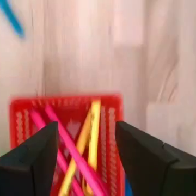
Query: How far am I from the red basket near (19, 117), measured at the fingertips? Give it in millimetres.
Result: 98 millimeters.
